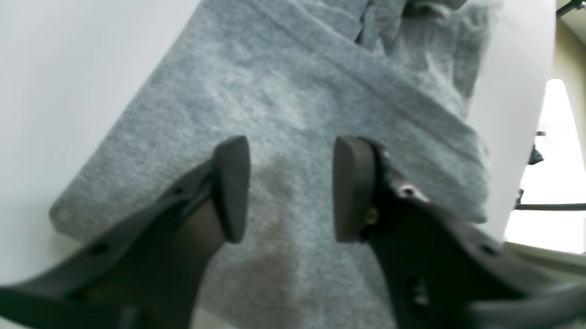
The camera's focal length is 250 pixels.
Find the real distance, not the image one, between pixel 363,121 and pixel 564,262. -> 19.4 cm
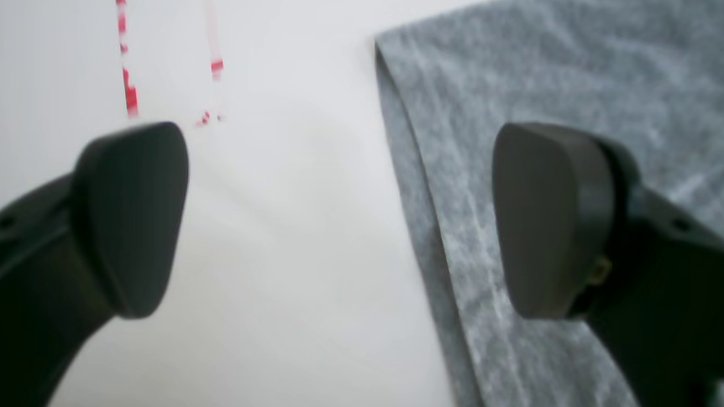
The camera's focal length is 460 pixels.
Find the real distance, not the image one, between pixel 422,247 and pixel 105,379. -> 23.7 cm
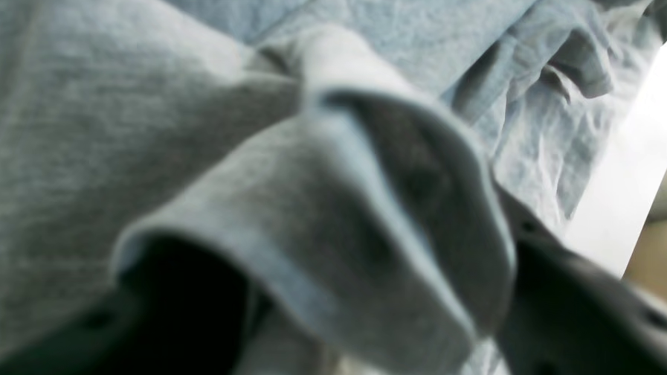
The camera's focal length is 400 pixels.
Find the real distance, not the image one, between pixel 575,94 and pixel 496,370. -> 16.2 cm
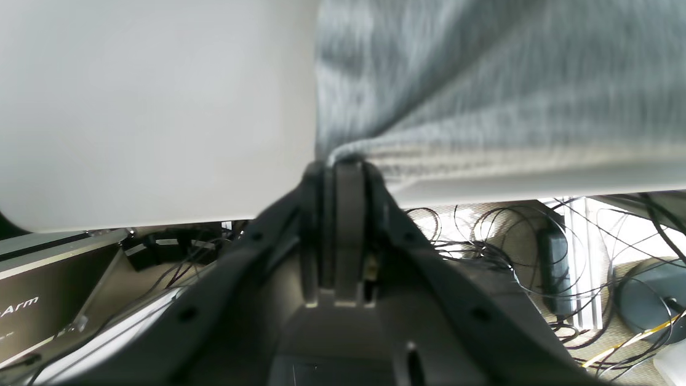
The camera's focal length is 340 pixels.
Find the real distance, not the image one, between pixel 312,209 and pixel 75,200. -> 23.1 cm
